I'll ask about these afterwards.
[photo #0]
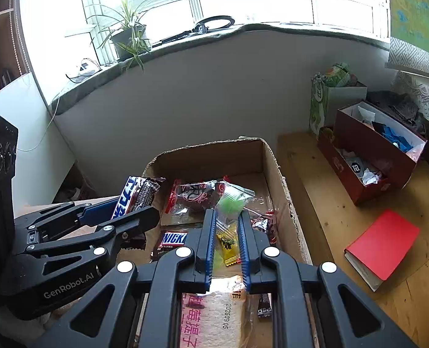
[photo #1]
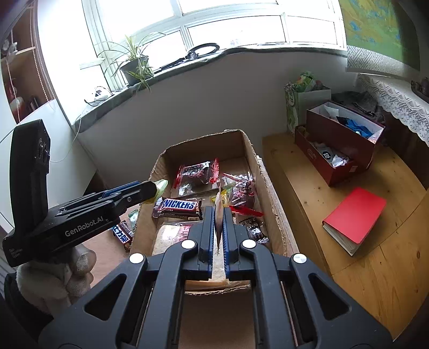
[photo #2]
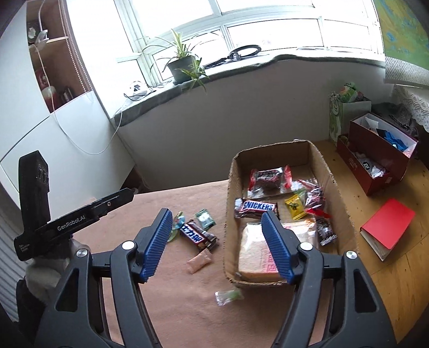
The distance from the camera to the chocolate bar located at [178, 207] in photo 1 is 24.0 cm.
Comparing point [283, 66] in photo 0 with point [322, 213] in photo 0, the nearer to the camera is point [322, 213] in photo 0.
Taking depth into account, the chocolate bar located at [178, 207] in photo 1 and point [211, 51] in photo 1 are 120.7 cm apart.
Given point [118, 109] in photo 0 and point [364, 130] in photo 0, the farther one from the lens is point [118, 109] in photo 0.
